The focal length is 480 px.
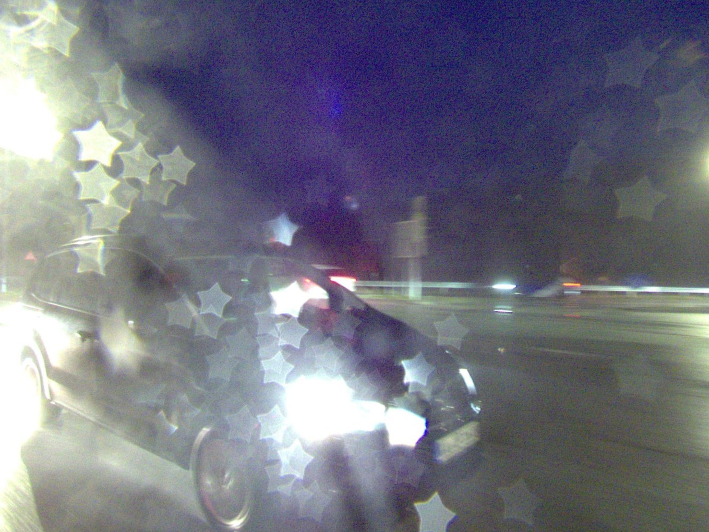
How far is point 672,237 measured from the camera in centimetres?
1715

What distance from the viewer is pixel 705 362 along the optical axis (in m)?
7.61

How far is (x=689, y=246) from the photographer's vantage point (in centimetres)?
1686

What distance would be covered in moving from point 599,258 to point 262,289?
55.1 ft

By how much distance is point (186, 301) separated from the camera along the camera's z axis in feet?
16.0

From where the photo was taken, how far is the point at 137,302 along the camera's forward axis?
555 centimetres

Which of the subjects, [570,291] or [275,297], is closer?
[275,297]

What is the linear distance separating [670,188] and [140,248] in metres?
18.2

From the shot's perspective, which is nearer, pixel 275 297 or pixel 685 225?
pixel 275 297

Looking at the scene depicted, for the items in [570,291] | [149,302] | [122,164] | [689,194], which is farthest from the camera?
[570,291]

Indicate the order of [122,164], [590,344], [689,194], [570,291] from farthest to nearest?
1. [570,291]
2. [689,194]
3. [590,344]
4. [122,164]

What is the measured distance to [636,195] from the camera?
17606 mm

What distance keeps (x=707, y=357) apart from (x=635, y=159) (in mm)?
11515

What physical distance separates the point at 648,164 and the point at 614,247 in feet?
9.68

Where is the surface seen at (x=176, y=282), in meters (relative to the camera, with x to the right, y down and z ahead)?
(-1.87, 0.16, 4.87)

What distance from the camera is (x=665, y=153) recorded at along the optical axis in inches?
668

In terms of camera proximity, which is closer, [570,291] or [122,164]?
[122,164]

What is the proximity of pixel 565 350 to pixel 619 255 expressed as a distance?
11.3 metres

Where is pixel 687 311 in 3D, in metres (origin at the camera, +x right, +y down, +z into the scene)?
(11.30, 1.52, 17.33)

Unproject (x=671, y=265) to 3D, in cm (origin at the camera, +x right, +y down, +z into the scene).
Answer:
(1073, -1, 1721)

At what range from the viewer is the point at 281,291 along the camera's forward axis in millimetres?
4473

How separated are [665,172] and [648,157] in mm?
715

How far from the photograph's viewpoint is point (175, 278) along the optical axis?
4752 mm
